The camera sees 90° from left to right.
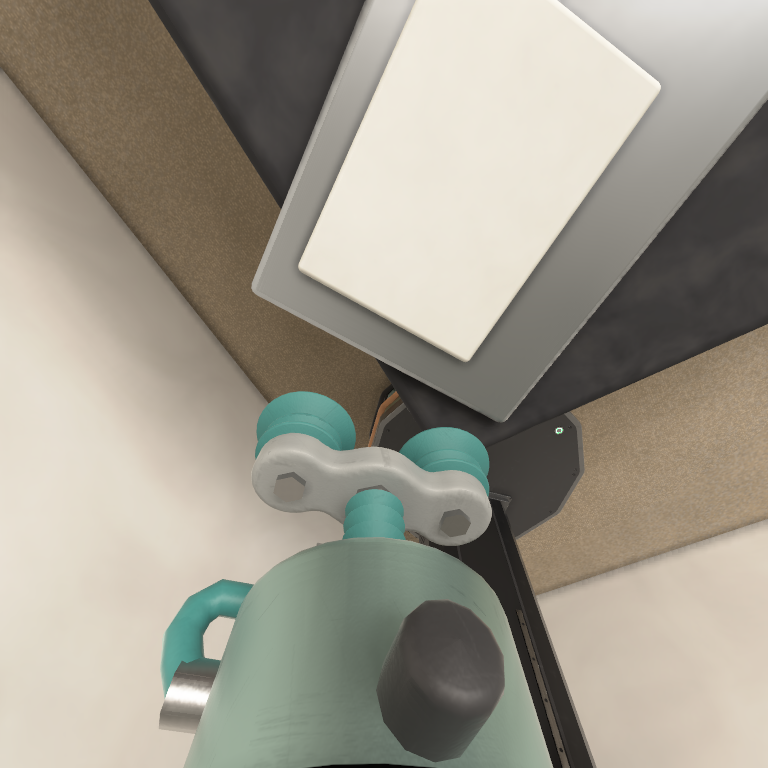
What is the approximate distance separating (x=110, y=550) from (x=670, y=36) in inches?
33.89

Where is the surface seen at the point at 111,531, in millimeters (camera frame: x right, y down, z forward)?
(-442, 239, 624)

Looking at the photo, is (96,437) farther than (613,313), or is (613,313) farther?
(96,437)

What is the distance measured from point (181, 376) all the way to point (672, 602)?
1.708 m

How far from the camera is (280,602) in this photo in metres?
0.058

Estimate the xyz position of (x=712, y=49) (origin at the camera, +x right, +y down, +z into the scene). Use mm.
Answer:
(207, -210, 242)

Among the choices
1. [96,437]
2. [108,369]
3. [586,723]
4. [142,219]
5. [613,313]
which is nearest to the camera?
[613,313]

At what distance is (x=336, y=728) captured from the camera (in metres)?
0.041

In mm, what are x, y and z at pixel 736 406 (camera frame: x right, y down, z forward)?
(1085, 69, 1186)

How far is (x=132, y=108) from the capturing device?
90.0 centimetres

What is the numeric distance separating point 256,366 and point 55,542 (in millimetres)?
688

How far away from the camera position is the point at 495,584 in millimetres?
775

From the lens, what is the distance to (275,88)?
0.891 feet

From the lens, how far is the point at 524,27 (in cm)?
23.2

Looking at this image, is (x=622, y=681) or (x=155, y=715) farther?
(x=622, y=681)

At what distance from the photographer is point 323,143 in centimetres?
27.0

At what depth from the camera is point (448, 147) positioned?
259 mm

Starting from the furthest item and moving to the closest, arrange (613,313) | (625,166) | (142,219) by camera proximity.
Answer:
(142,219), (613,313), (625,166)

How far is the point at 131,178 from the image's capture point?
96.3 centimetres

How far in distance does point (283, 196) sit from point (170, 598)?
0.688 metres

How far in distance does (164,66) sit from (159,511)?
96.5cm

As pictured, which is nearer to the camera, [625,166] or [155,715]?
[625,166]

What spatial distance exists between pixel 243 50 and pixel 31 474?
0.627 meters
